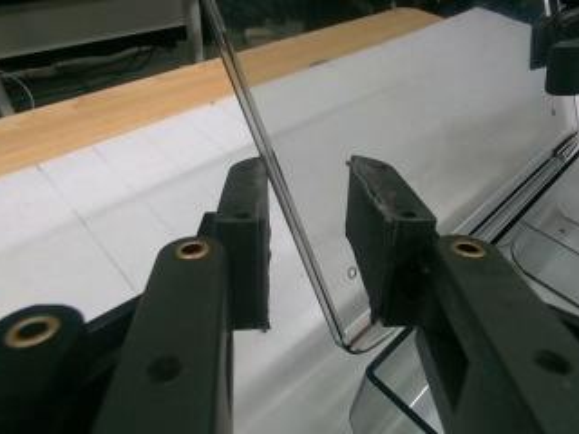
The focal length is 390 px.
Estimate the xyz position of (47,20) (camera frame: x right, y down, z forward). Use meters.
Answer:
(-0.780, -0.634, 1.257)

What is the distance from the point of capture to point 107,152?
23.2 centimetres

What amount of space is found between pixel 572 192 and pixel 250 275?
21.2cm

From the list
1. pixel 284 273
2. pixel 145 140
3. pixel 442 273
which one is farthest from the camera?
pixel 145 140

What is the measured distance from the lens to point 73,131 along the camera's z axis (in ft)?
0.91

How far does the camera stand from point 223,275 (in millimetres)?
66

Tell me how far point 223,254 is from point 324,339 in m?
0.10

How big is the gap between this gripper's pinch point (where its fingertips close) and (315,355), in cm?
7.4

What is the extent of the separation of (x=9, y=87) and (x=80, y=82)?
35.2cm

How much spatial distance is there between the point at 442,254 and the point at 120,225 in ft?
0.54

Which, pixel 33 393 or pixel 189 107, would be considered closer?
pixel 33 393

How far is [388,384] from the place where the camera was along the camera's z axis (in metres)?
0.10

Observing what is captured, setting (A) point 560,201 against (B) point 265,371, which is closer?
(B) point 265,371

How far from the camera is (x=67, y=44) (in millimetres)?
1335

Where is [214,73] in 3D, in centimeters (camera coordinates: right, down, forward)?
(-6.8, -13.1, 35.7)

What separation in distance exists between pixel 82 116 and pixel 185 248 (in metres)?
0.27

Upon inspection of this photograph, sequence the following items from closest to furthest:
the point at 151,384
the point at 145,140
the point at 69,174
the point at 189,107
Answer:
the point at 151,384, the point at 69,174, the point at 145,140, the point at 189,107

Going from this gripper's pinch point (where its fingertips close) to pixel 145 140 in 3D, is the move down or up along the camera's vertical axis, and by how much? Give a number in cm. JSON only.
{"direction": "up", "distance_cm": 4.4}

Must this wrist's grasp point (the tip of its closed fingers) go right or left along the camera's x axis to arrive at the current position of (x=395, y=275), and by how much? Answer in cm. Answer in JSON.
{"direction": "right", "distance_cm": 1.7}

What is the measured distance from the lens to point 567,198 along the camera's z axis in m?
0.22

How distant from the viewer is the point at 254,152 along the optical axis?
244 mm

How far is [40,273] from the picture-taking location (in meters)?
0.17

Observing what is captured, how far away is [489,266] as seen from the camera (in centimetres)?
6.8

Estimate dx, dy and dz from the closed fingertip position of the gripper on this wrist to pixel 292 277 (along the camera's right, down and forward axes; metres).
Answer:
(-0.003, 0.032, 0.071)

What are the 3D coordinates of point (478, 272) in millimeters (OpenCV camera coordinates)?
(32, 9, 67)

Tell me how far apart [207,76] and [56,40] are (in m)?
1.28
